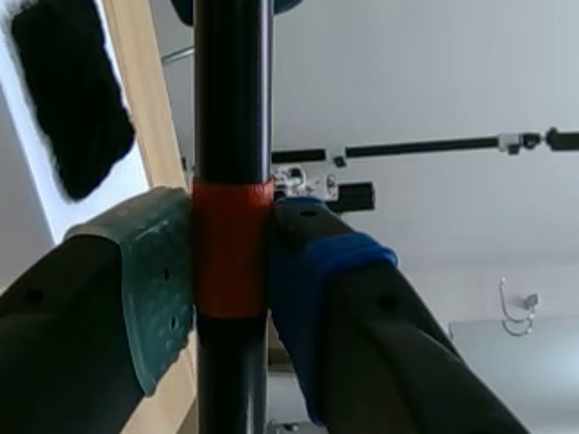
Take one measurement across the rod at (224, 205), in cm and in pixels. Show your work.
Real span ≈ 1.2 cm
Opposite edges: (193, 205), (270, 205)
Apparent span = 270 − 193 = 77 px
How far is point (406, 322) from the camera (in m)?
0.083
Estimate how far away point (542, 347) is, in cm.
221.1
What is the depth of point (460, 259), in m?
2.284
